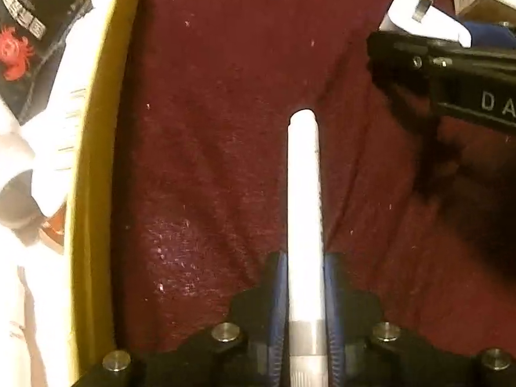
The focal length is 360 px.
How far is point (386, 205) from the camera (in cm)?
15.1
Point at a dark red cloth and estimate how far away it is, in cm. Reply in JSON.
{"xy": [220, 103], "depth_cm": 16.0}
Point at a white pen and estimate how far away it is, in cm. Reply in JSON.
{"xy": [304, 196], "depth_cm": 12.7}
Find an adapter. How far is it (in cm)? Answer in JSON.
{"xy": [414, 14], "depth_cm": 16.8}
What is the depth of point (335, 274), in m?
0.11
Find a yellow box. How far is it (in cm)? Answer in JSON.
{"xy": [98, 127], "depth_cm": 10.9}
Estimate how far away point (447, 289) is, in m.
0.14
